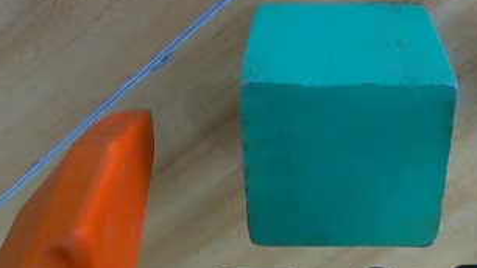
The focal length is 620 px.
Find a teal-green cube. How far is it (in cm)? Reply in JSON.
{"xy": [348, 120], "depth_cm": 11.9}
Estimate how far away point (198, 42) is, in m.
0.15
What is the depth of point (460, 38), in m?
0.15
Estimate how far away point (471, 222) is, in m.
0.18
